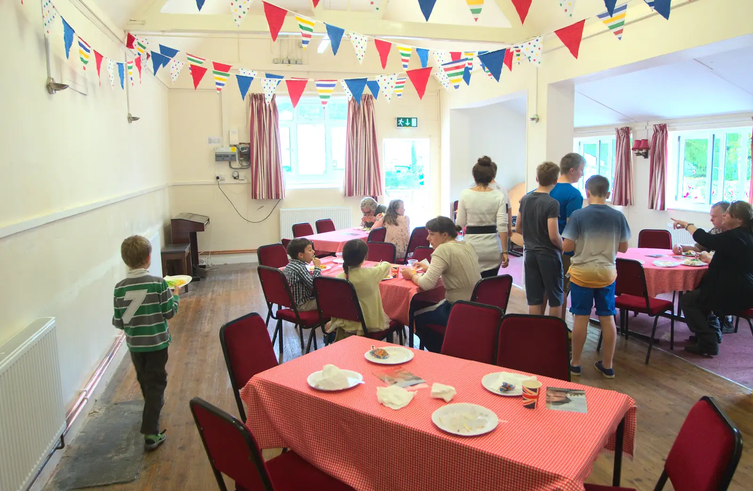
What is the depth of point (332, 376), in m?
2.219
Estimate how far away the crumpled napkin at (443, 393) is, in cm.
209.6
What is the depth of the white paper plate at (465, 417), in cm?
190.0
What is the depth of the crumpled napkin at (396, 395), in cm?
208.6
